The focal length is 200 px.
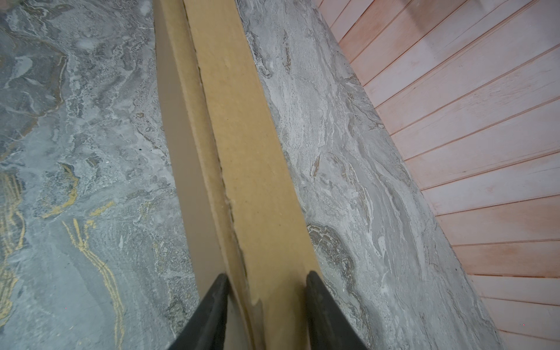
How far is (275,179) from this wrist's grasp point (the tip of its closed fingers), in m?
0.047

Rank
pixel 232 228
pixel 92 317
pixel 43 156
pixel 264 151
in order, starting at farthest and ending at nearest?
pixel 43 156 > pixel 92 317 > pixel 264 151 > pixel 232 228

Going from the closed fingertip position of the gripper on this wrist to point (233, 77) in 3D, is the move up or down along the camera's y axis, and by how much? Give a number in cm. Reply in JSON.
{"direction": "up", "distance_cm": 9.8}

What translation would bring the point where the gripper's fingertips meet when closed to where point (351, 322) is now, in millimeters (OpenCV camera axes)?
(126, 157, 192)

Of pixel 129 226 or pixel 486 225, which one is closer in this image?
pixel 129 226

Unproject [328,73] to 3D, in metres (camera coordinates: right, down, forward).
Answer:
(0.151, -0.220, 0.473)

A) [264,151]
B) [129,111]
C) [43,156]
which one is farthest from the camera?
[129,111]

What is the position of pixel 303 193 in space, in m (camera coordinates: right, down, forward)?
(0.062, 0.035, 0.325)

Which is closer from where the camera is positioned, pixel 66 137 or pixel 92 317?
pixel 92 317

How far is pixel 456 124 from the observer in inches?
16.06

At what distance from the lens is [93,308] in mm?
180

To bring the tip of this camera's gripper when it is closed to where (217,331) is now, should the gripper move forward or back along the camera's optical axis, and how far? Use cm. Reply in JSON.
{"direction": "back", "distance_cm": 2.4}

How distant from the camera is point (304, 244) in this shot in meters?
0.095

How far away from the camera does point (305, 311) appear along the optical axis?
0.084m

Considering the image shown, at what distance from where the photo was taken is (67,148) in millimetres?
209

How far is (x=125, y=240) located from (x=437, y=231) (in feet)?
1.979

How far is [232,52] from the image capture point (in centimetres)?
11.3

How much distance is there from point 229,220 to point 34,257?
21.8 centimetres

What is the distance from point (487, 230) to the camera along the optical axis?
1.354ft

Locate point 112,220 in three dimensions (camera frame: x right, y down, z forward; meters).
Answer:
(-0.161, 0.049, 0.206)

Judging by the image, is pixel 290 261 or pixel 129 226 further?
pixel 129 226

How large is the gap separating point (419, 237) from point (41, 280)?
1.916ft

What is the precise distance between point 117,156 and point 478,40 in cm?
61.0

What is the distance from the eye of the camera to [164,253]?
0.216 meters

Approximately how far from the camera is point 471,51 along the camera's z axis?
14.50 inches

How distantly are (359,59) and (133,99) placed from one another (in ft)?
1.739

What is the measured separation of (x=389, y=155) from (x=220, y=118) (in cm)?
49.3
